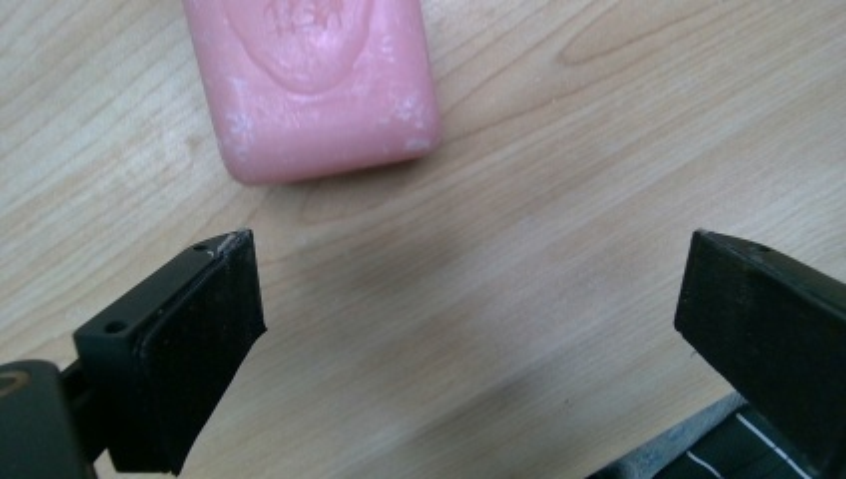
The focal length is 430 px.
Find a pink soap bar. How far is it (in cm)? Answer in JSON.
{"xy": [316, 72], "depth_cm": 9.5}
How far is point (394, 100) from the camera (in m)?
0.097
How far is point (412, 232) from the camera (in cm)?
13.3
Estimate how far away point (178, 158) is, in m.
0.124
